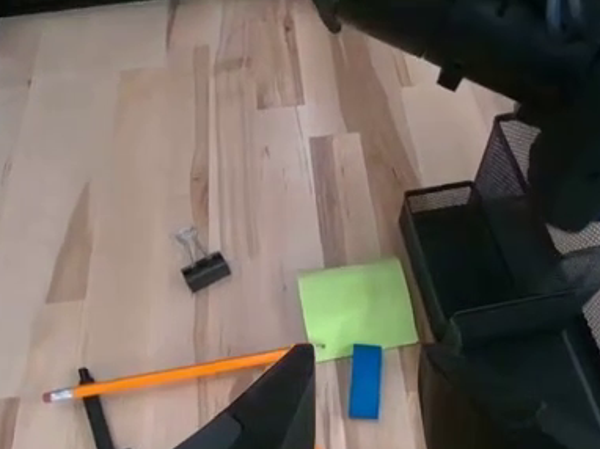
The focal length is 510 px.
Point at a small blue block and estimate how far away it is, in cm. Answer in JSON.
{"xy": [366, 361], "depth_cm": 34.3}
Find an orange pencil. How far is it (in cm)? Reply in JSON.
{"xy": [215, 368], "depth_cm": 34.2}
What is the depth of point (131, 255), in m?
0.40
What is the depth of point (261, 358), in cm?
34.5
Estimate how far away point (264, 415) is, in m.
0.07
